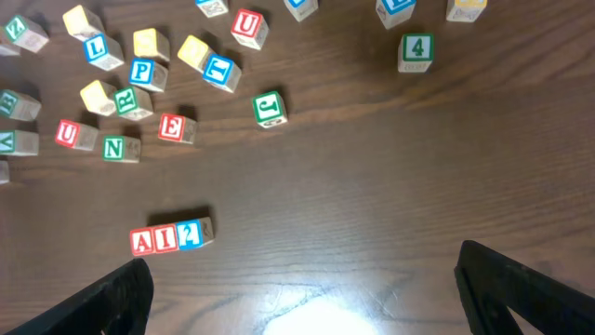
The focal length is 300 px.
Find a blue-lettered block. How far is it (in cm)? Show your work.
Location: (221, 74)
Edge pixels: (205, 66), (239, 79)
Apparent size = √((239 - 205)² + (79 - 66)²) = 36 px
Physical size ≈ 4.1 cm
Depth = focal length × physical size / apparent size = 300 × 4.1 / 36 = 34.2 cm
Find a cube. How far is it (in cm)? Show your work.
Location: (84, 23)
Edge pixels: (67, 30), (96, 16)
Apparent size = √((96 - 67)² + (30 - 16)²) = 32 px
Physical size ≈ 4.0 cm
Depth = focal length × physical size / apparent size = 300 × 4.0 / 32 = 37.5 cm
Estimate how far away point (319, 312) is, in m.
0.336
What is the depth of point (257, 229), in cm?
35.4
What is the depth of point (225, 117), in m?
0.371
